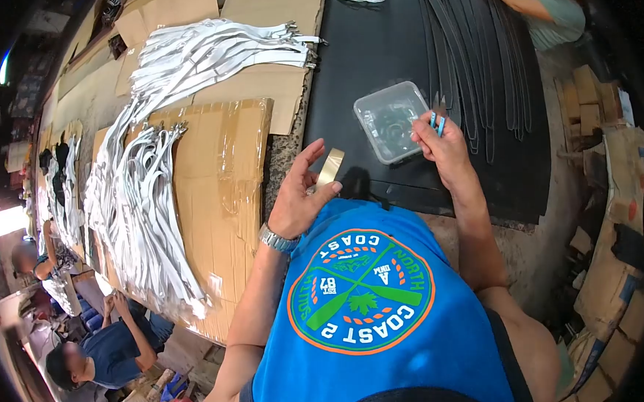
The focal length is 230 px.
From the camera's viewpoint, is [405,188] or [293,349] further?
[405,188]

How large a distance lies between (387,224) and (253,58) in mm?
541

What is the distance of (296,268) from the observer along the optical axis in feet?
1.103

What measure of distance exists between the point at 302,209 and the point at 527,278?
189.7cm

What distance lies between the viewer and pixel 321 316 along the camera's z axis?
0.221m

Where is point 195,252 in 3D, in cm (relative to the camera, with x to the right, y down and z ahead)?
(-38.0, 14.9, 58.9)

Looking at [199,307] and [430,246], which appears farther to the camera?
[199,307]

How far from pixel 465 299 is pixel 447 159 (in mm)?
186

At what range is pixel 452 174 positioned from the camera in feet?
0.922

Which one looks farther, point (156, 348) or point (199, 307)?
point (156, 348)

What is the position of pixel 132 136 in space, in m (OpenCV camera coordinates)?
(-0.671, -0.249, 0.570)

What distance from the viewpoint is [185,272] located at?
58.3 cm

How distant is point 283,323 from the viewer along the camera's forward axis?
22.9 cm

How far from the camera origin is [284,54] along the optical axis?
49.5cm

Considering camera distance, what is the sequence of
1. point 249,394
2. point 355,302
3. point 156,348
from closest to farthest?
point 249,394, point 355,302, point 156,348

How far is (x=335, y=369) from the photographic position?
6.31 inches

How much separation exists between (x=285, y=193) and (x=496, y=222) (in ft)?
1.900

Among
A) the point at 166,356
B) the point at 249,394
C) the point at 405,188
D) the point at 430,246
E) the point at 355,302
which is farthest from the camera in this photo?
the point at 166,356

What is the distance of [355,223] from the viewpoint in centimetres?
36.1

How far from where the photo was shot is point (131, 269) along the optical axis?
23.43 inches

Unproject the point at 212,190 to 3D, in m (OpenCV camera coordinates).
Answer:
(-0.289, -0.031, 0.552)

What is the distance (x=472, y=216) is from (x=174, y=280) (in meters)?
0.806

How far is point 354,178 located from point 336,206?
0.085 metres
